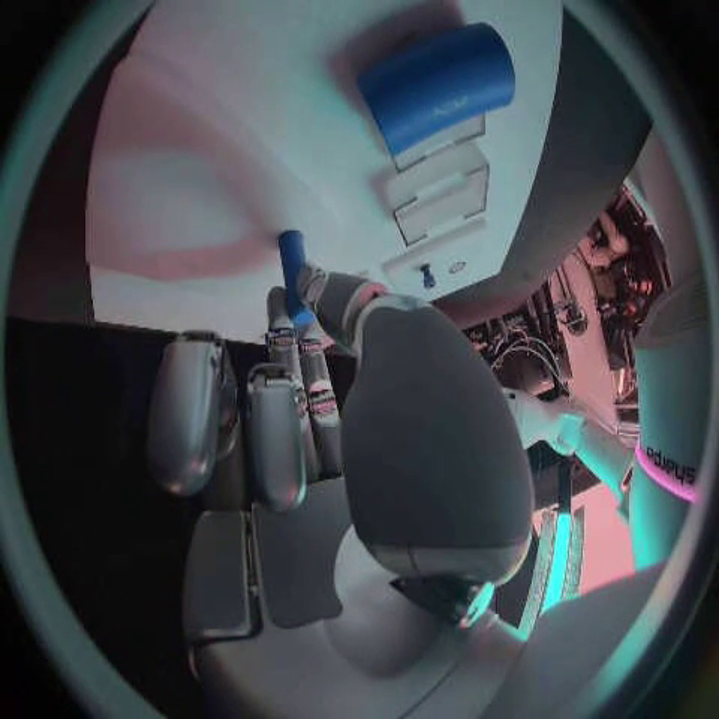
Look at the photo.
The distance between the lens and the small blue peg at pixel (292,259) is 11.4 cm.
The depth at point (318,249) is 15.3 cm.
Measured point to point, the small blue peg at pixel (292,259) and point (318,249) are 4.6 cm apart.
distance from point (502,255) to point (240,238) is roughly 30.8 cm
Checking point (334,155) against point (378,201), the farther from the camera turns out to be point (378,201).
Measured from the camera, point (240,238) is 11.4 cm away.
From where the picture was taken, point (502,255) is about 22.5 cm away.
Point (438,180) appears at a camera distance of 9.8 cm.
